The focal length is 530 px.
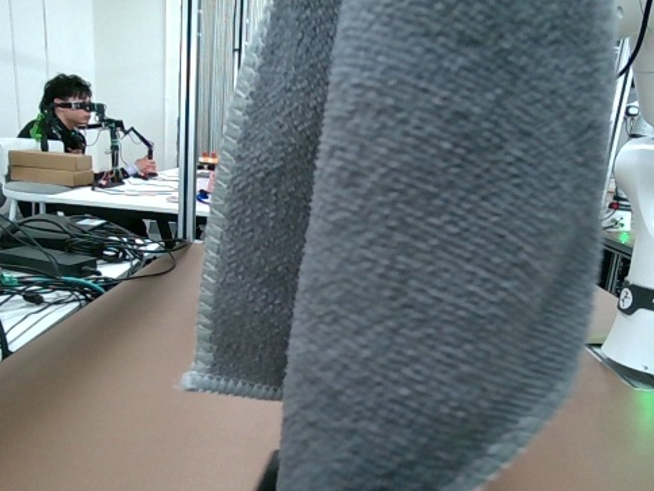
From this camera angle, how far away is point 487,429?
0.334ft

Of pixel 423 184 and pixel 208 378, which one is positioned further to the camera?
pixel 208 378

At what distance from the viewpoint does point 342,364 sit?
10.4cm

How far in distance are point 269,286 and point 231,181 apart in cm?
3.2

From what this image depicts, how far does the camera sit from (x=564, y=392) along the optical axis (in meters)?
0.106

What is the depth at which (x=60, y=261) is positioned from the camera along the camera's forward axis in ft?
3.671

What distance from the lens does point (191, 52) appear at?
1.335m

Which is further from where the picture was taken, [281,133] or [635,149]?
[635,149]

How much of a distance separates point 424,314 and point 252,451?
0.515 metres

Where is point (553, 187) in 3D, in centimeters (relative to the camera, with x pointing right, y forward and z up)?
(4.5, 10.3, 1.2)

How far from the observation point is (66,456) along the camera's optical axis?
53.0cm

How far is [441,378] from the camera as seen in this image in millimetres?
101

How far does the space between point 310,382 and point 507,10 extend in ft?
0.271

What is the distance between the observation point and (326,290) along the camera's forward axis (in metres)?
0.106

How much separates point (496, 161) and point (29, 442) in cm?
60.5

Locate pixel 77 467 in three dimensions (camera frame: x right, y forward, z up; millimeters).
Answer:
(-242, 514, -216)

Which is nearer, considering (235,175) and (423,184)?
(423,184)
